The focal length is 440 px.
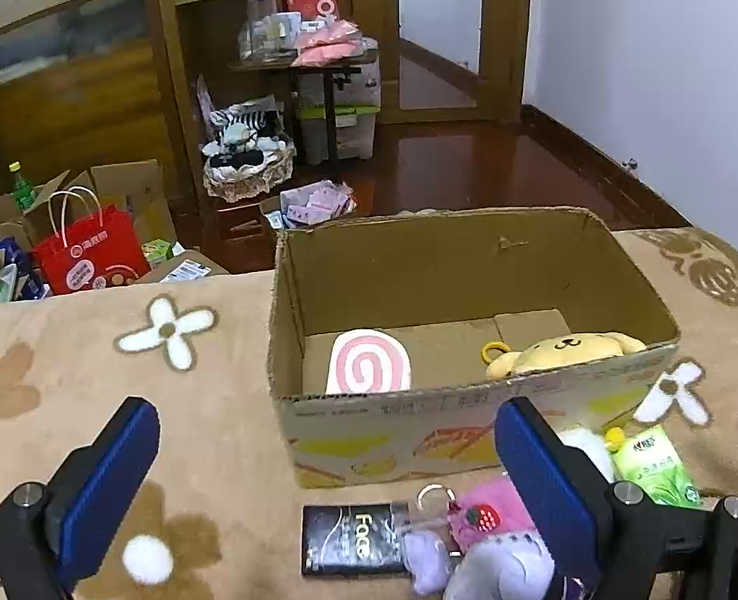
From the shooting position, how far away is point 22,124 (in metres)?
1.000

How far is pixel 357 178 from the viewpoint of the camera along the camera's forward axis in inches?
61.17

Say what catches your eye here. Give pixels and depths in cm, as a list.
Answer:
- purple plush (496,597): 15.9 cm
- yellow dog plush (560,353): 26.7 cm
- red paper bag (94,258): 80.2 cm
- basket (249,165): 114.3 cm
- green packet (654,465): 23.7 cm
- pink swirl roll plush (369,363): 27.8 cm

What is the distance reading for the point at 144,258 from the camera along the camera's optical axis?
0.911m

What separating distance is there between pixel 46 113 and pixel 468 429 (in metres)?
1.485

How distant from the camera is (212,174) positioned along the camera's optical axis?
114.3 centimetres

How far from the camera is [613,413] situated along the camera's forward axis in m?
0.255

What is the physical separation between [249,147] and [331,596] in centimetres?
117.7

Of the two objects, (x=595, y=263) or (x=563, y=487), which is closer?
(x=563, y=487)

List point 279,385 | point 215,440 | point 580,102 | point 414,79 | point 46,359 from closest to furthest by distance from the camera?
point 279,385, point 215,440, point 46,359, point 580,102, point 414,79

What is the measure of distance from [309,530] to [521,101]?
7.385 feet

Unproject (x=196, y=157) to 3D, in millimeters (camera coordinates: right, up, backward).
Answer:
(-516, 428, -1192)

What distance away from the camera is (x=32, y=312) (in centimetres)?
38.3

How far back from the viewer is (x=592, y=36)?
1388 millimetres

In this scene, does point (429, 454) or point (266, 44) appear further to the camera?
point (266, 44)

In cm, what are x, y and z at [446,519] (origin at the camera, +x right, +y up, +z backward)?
(5.1, -13.7, -24.6)

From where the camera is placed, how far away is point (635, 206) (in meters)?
1.432

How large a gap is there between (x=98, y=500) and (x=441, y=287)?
0.308 metres
